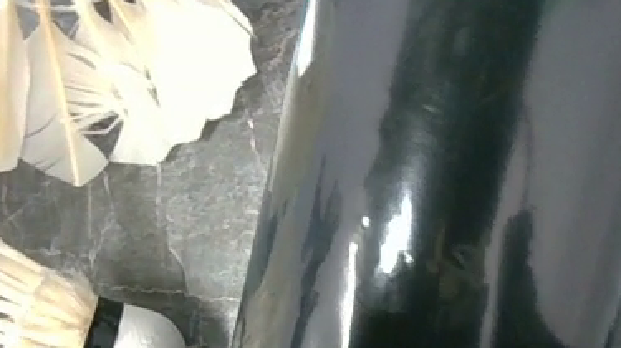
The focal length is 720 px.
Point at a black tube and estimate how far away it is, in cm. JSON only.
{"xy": [491, 62], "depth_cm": 9.9}
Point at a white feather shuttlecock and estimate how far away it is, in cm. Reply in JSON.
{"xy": [134, 78], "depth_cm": 16.4}
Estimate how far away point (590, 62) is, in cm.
10.2
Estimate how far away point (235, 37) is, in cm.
14.7
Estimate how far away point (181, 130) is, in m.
0.17
